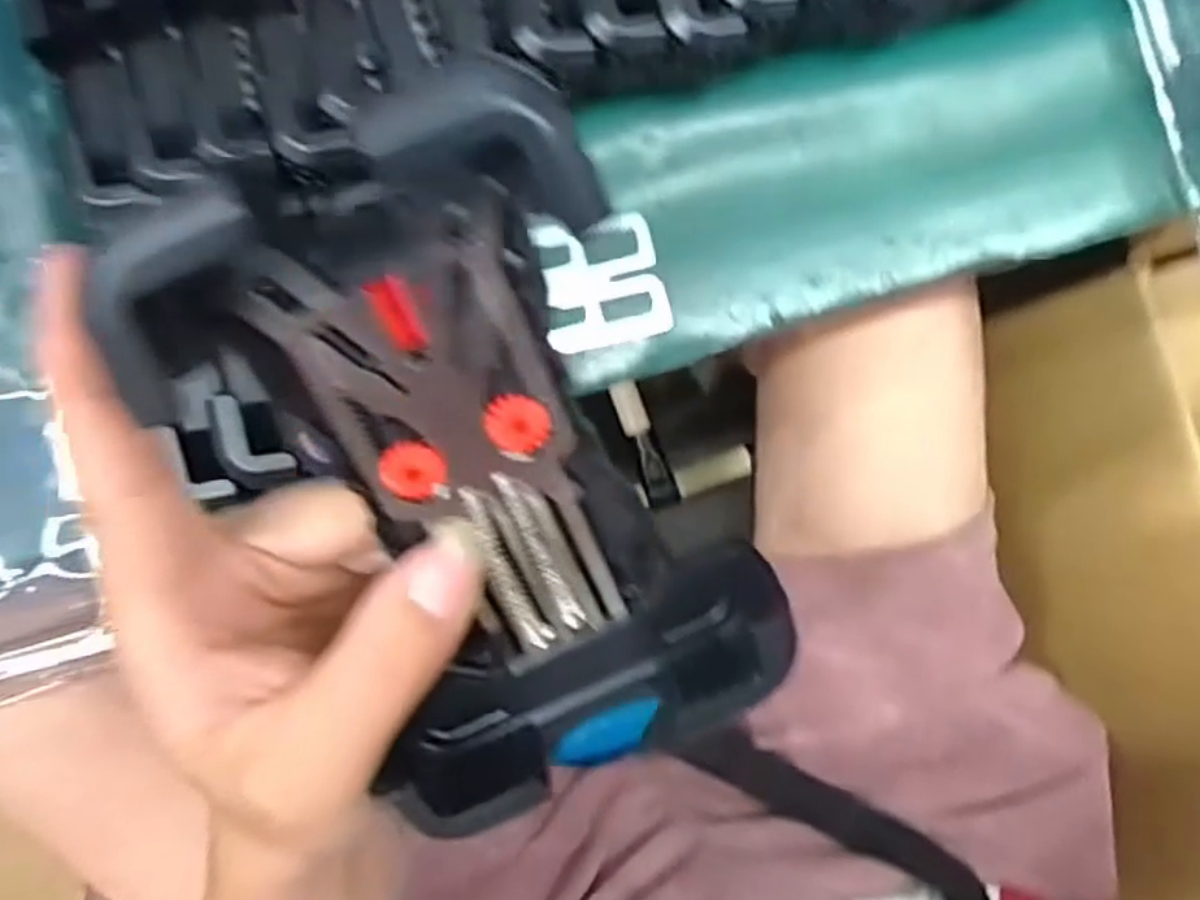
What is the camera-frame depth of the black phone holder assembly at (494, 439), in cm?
17.7
